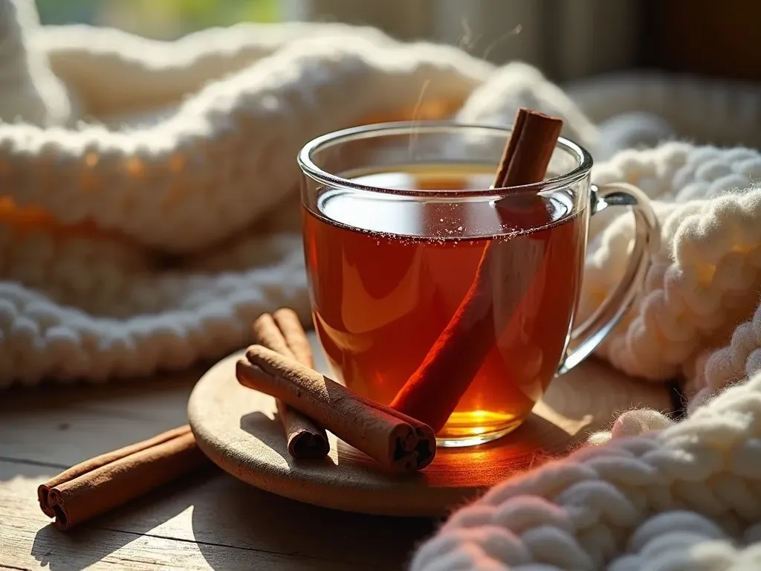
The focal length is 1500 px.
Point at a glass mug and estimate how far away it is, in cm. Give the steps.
Location: (435, 250)
Opposite edges: (302, 201), (614, 320)
Apparent size = √((614 - 302)² + (320 - 201)²) = 334 px
True size ≈ 10.0 cm
Distance = focal length · true size / apparent size = 1500 · 10.0 / 334 = 44.9 cm
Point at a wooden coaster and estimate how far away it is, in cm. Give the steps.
Location: (378, 488)
Opposite edges: (207, 453), (667, 408)
Apparent size = √((667 - 207)² + (453 - 408)²) = 462 px
True size ≈ 13.5 cm
Distance = focal length · true size / apparent size = 1500 · 13.5 / 462 = 43.8 cm
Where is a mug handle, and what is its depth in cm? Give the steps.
Location: (632, 273)
Opposite edges: (569, 370), (640, 190)
Apparent size = √((640 - 569)² + (370 - 190)²) = 193 px
True size ≈ 6.1 cm
Distance = focal length · true size / apparent size = 1500 · 6.1 / 193 = 47.4 cm
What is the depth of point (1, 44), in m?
0.557
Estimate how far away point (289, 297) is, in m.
0.553
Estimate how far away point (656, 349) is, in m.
0.472
